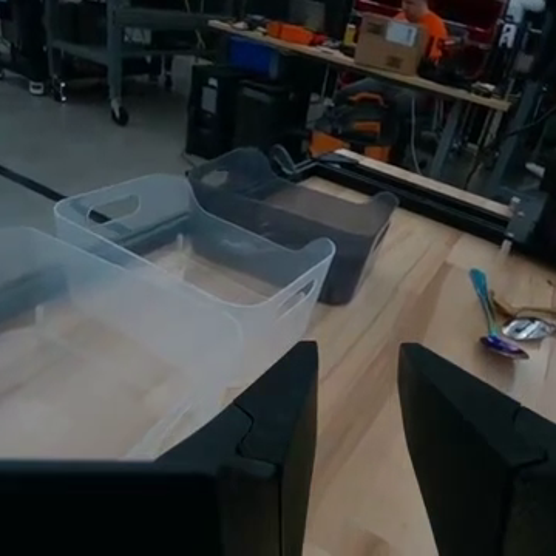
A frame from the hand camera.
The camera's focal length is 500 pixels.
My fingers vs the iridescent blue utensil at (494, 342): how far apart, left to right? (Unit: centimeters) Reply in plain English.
To line the gripper up with the iridescent blue utensil at (494, 342), it needs to move 15.3cm to the right.
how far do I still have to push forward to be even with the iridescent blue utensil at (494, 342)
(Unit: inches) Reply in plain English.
To be level with the iridescent blue utensil at (494, 342), the gripper must still advance 12.7in.
